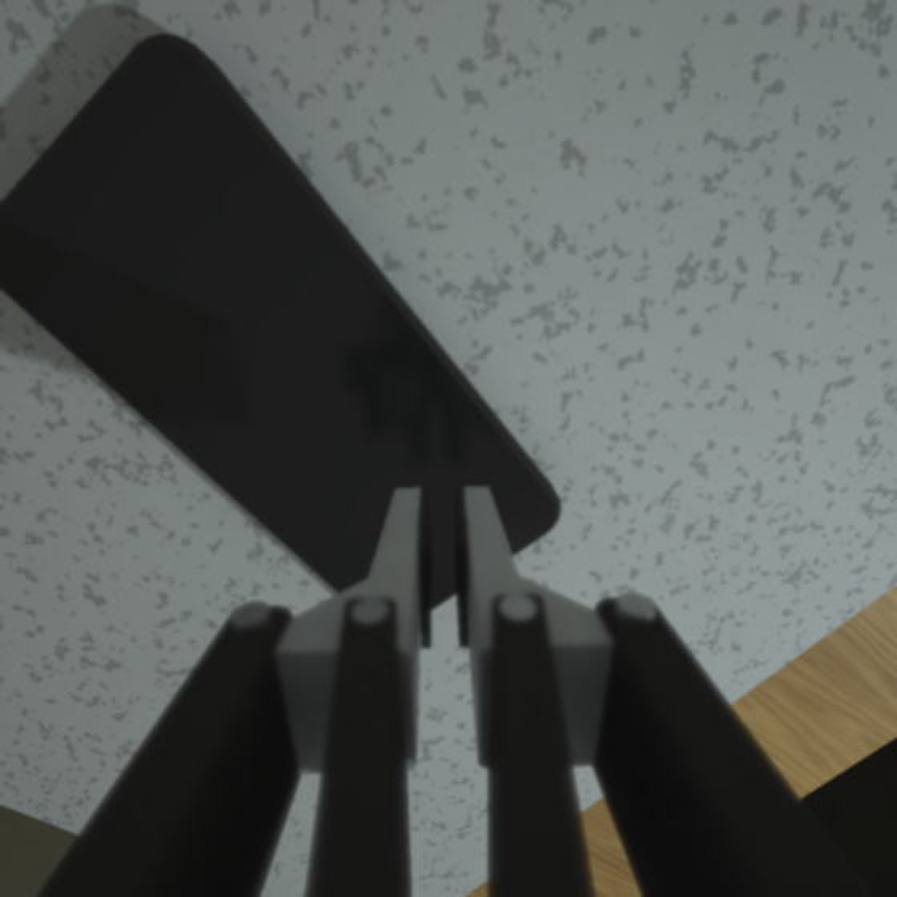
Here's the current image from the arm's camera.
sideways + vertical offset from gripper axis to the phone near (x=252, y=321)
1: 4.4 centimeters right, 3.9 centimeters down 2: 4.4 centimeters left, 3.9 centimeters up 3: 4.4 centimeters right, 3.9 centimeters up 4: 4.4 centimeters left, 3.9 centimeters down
2
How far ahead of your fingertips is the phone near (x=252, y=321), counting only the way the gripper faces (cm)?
3.2 centimeters
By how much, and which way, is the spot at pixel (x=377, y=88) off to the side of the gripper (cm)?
1.3 centimeters left
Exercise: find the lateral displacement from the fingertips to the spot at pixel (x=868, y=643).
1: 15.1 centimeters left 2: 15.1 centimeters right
2
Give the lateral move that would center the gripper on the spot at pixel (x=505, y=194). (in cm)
1.5 centimeters right
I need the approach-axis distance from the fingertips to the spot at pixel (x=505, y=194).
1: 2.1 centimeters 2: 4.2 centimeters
2
